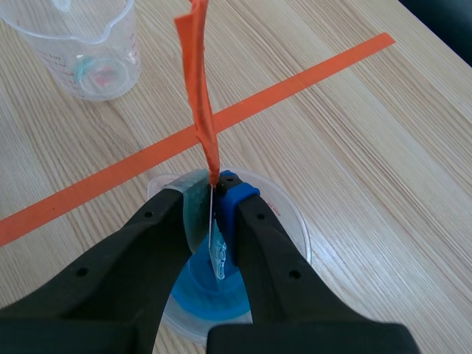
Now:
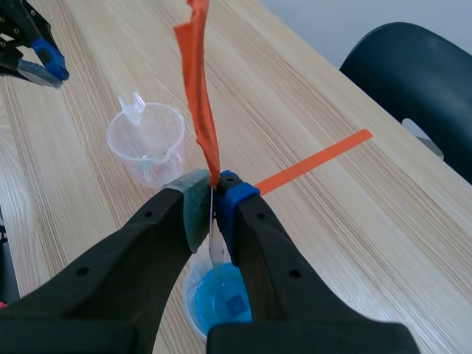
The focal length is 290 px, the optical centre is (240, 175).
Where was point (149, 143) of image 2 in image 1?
[86, 39]
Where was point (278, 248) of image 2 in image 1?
on the gripper
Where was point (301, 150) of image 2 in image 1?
[304, 56]
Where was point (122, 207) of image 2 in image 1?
[45, 128]
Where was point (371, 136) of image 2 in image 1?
[393, 41]
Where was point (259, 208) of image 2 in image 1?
on the gripper
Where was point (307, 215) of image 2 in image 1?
[316, 141]
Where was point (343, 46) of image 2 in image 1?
out of view
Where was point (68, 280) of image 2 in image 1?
on the gripper
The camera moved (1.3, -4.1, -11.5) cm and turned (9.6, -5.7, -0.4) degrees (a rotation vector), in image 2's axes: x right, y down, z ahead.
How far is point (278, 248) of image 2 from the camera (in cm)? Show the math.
Match in image 1: it moves with the camera, so can't triangulate
Depth by eye ≈ 7.4 cm
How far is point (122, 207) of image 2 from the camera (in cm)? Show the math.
Match in image 1: (45, 128)
Lens distortion: small
Without the rotation = (45, 128) rotated by (-9.6, 5.7, 0.4) degrees = (87, 177)
Parallax in x = 87 − 122 = -35 px
Pixels from centre = 87 − 240 = -153 px
Depth = (focal length × move right − pixels from centre × move ahead) / parallax = (290 × 1.3 − (-153) × (-11.5)) / (-35) = (377 − 1759.5) / (-35) = -1382.5 / (-35) = 39.5 cm
